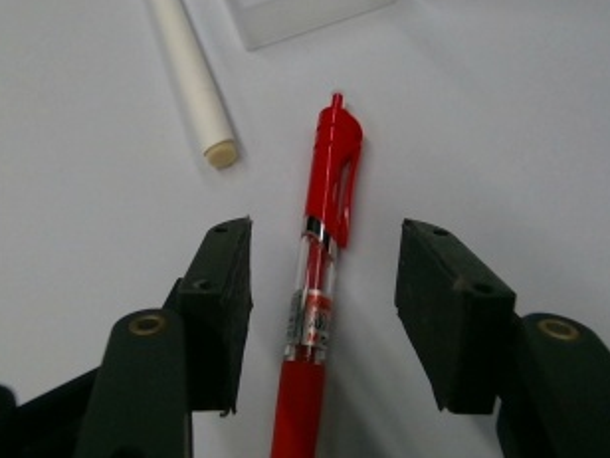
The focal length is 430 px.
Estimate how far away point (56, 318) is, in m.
0.139
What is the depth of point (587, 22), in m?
0.165
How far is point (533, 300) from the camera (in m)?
0.122
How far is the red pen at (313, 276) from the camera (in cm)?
12.3
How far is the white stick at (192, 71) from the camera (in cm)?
18.2
